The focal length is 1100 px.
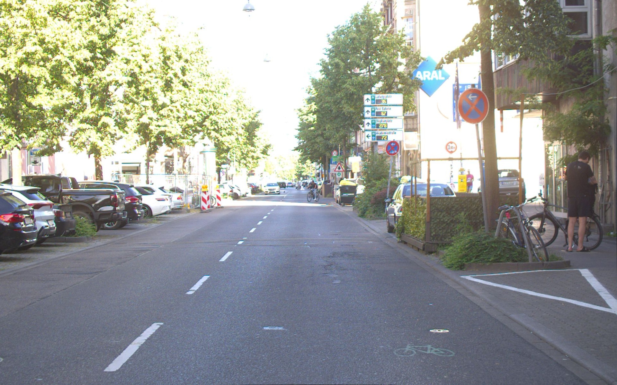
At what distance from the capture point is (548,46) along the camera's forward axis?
1651 cm

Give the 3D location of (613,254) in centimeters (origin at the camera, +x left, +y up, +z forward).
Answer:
(-575, -123, 2060)

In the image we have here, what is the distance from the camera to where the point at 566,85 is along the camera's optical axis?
25642mm

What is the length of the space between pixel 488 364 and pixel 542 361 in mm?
563

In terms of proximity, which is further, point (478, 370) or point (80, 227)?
point (80, 227)

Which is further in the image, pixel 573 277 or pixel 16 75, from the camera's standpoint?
pixel 16 75

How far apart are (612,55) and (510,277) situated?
9778mm

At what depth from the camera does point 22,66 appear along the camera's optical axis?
90.8ft

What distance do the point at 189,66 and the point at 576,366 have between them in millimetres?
31408

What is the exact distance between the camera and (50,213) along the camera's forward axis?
24.9 m

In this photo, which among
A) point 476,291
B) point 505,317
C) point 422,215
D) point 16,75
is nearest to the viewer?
point 505,317

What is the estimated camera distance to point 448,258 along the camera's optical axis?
20.9 meters

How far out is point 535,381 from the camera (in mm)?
8399

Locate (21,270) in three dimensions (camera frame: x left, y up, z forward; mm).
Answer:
(5168, -1474, 19967)

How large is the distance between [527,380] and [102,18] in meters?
22.7

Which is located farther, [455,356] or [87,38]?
[87,38]

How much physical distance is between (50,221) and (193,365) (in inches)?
656

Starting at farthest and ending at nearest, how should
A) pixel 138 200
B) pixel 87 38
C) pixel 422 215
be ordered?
1. pixel 138 200
2. pixel 87 38
3. pixel 422 215

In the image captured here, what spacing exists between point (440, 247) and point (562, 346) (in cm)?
1155

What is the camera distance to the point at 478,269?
17.7 meters

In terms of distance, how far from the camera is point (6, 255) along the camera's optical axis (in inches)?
925

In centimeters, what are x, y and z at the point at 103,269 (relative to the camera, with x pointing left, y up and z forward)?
(365, -146, 1983)

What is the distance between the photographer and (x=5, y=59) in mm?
28345
